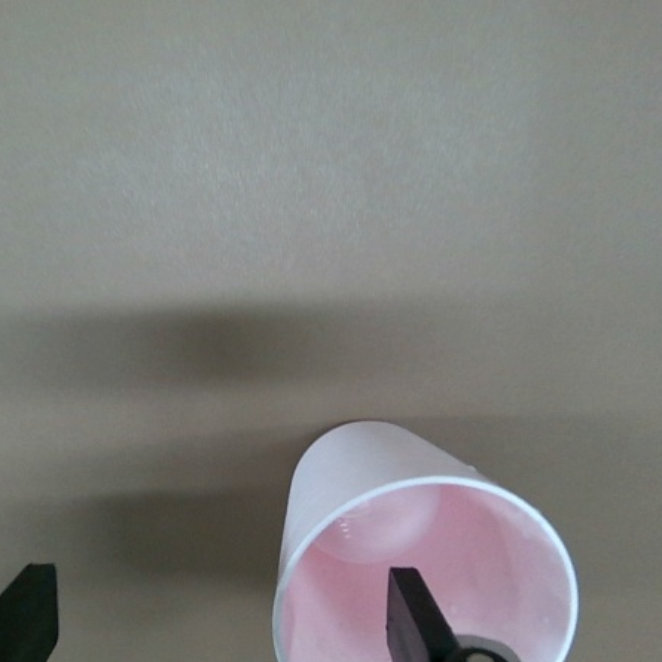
Relative to the jaws, the side-to-side position of the pink cup near (374, 491) is 3.7 centimeters right.
Pointing the TCP at the pink cup near (374, 491) means moving it in the image up.
